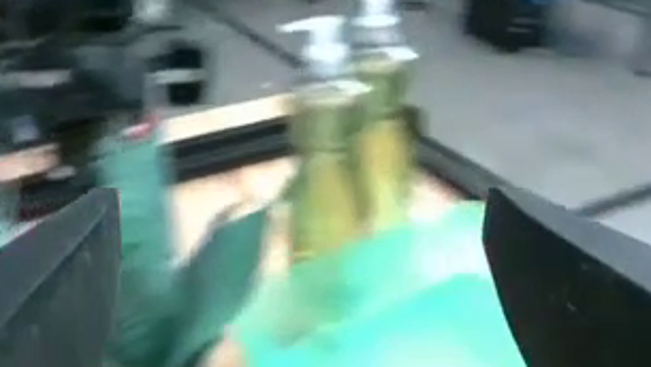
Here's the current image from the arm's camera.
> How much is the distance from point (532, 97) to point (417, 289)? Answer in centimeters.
271.0
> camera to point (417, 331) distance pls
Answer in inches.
23.2
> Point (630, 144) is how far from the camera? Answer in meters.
2.736
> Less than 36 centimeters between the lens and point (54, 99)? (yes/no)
No.
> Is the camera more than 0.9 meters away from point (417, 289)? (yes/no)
No.
